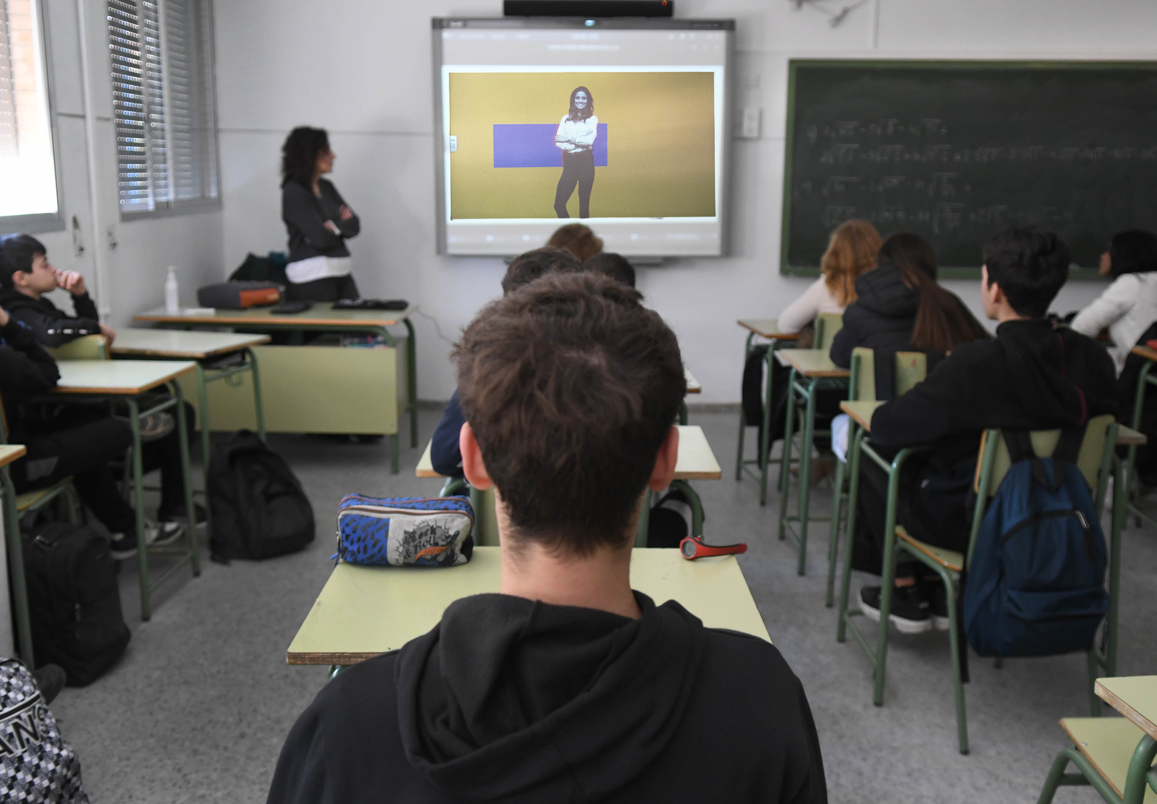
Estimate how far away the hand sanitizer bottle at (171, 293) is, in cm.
430.1
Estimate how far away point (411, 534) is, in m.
1.610
